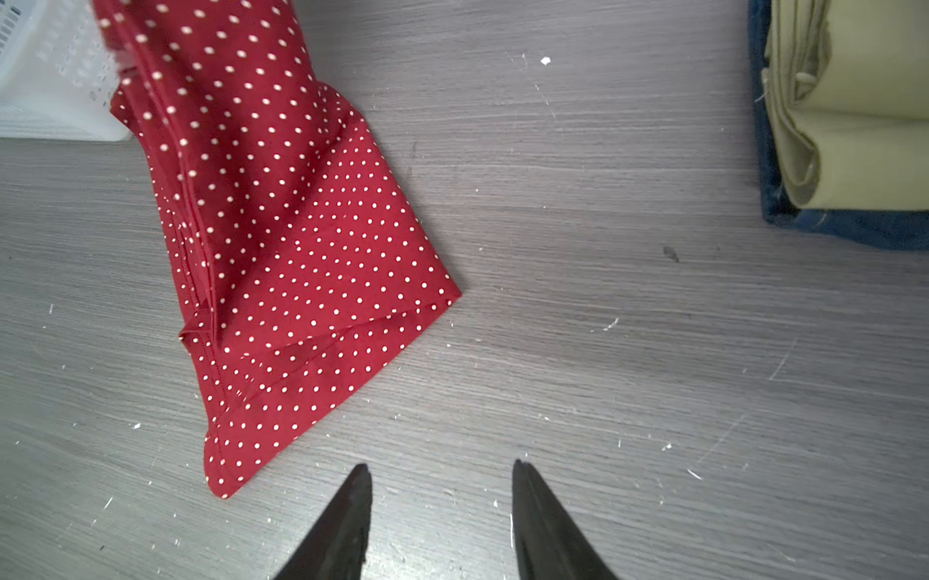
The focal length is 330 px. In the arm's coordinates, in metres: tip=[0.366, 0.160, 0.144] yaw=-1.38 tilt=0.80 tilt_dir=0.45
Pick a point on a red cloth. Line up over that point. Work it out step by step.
Red cloth: at (314, 282)
Going straight down, the gripper lands at: (492, 433)
Gap right in the image: about -0.133 m
Gap up in the image: about 0.103 m
Image right, in the arm's axes = (cos(yaw), sin(yaw)) = (cos(-1.38), sin(-1.38)) = (0.190, -0.982)
Image up, in the arm's axes = (-sin(yaw), cos(yaw)) = (0.982, 0.190)
Move = gap right * image right + gap up * image up = -0.133 * (0.190, -0.982) + 0.103 * (0.982, 0.190) = (0.076, 0.150) m
New position = tip + move = (0.366, 0.160) + (0.076, 0.150) = (0.442, 0.310) m
Distance to move = sqrt(0.076^2 + 0.150^2) = 0.168 m
Already lined up (within 0.02 m)? 0.168 >= 0.02, so no
